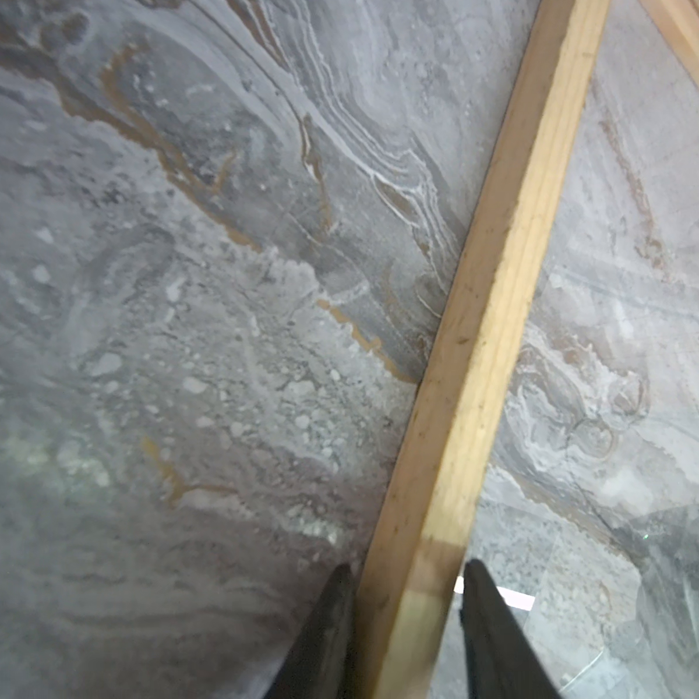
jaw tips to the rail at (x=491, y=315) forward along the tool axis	33 mm
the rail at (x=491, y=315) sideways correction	22 mm to the right
